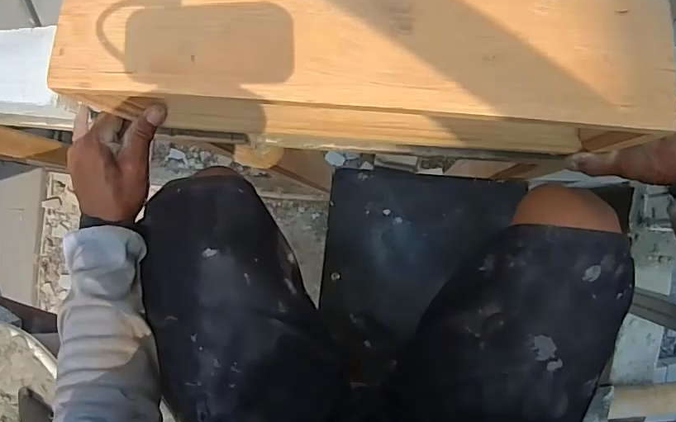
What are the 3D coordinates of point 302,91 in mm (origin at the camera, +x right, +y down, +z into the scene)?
(-20, -69, 289)

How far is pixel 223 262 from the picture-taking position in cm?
41.3

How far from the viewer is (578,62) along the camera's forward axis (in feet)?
0.893

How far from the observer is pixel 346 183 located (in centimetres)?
77.8

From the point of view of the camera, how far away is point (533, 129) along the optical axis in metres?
0.406

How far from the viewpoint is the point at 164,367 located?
16.43 inches

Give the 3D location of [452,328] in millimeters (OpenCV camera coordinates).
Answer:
(98, 104, 428)

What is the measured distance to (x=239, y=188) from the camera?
0.444m

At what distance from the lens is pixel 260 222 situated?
0.449 metres

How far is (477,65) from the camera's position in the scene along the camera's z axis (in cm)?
28.0

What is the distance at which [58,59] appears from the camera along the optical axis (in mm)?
306

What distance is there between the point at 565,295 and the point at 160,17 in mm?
352

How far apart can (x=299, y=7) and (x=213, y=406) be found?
316mm

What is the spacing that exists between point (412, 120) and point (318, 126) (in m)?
0.078

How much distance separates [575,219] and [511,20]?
0.166m

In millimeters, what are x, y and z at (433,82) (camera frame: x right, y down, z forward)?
(55, -73, 281)
